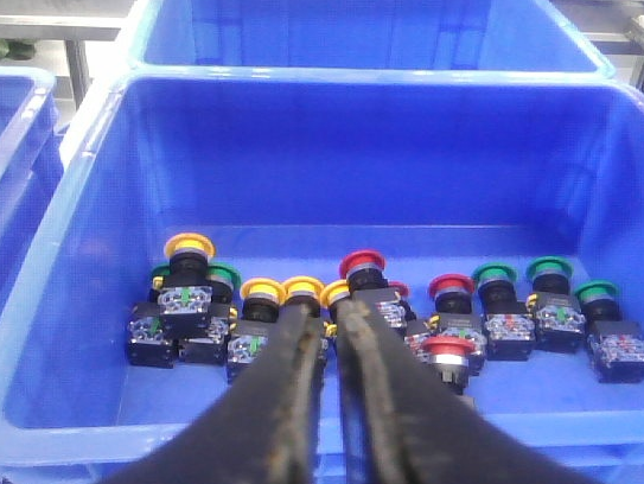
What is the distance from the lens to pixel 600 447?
26.2 cm

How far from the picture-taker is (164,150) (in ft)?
1.63

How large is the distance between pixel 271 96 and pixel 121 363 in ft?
0.77

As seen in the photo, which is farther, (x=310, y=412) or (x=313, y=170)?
(x=313, y=170)

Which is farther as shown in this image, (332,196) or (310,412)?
(332,196)

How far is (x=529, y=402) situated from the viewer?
44.3cm

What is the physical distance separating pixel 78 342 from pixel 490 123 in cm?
36.5

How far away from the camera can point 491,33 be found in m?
0.75

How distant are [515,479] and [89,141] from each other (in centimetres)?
37.5

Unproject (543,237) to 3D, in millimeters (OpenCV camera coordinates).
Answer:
(221, -4, 579)

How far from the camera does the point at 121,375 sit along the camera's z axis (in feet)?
1.40

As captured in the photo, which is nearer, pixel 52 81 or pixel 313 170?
pixel 52 81

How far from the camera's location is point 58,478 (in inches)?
9.73

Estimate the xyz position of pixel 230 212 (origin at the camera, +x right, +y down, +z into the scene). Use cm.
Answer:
(-8.7, -2.8, 55.3)

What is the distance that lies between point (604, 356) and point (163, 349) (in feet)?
1.08

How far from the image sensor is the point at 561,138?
51.8 centimetres

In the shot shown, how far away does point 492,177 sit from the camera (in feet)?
1.78

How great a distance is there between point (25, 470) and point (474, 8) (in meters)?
0.72

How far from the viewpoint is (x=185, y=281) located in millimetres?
430

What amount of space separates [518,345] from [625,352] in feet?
0.25

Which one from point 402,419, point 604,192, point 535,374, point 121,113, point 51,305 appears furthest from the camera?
point 604,192

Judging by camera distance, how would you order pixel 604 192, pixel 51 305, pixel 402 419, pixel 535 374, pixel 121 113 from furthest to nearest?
pixel 604 192, pixel 535 374, pixel 121 113, pixel 51 305, pixel 402 419

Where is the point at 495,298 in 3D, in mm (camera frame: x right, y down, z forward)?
(143, 46, 482)
